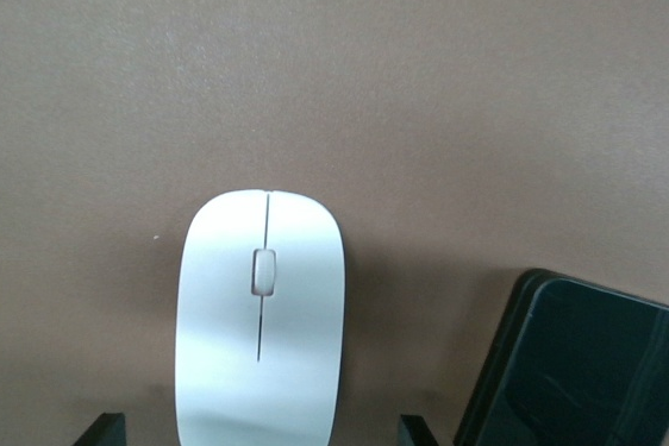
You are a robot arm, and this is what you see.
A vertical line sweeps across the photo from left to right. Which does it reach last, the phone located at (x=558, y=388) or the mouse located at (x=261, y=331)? the phone
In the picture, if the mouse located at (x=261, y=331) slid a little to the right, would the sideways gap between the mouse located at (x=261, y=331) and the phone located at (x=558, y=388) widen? no
